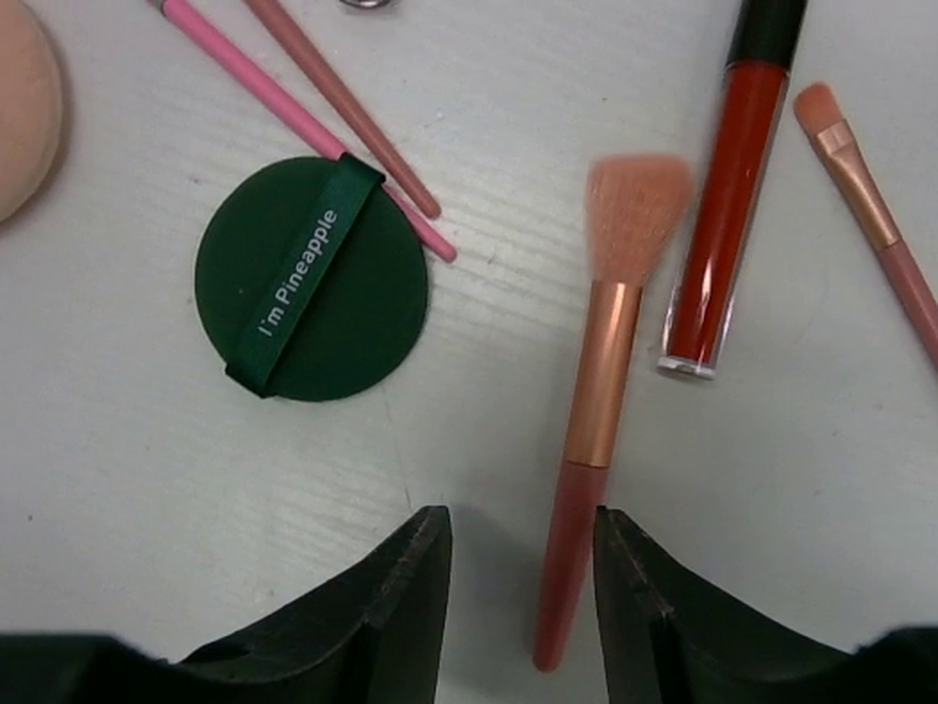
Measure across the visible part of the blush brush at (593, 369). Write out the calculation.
True span ≈ 10.0 cm
Edge pixels: (539, 587), (648, 154)
Span in pixels = √((648 − 539)² + (587 − 154)²) = 447 px
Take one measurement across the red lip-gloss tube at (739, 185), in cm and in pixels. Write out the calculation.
True span ≈ 1.2 cm
Edge pixels: (706, 178), (760, 190)
Span in pixels = √((760 − 706)² + (190 − 178)²) = 55 px
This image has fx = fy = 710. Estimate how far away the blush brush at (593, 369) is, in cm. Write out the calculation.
Depth = focal length × true span ÷ span in pixels = 710 × 10.0 ÷ 447 = 15.9 cm
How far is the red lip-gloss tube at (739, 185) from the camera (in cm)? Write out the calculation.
Depth = focal length × true span ÷ span in pixels = 710 × 1.2 ÷ 55 = 15.5 cm
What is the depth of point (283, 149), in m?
0.15
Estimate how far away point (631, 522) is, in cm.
13.3
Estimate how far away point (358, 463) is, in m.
0.16
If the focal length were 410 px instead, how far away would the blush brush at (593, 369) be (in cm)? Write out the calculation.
Depth = focal length × true span ÷ span in pixels = 410 × 10.0 ÷ 447 = 9.2 cm
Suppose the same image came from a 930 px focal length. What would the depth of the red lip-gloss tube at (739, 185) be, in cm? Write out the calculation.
Depth = focal length × true span ÷ span in pixels = 930 × 1.2 ÷ 55 = 20.3 cm
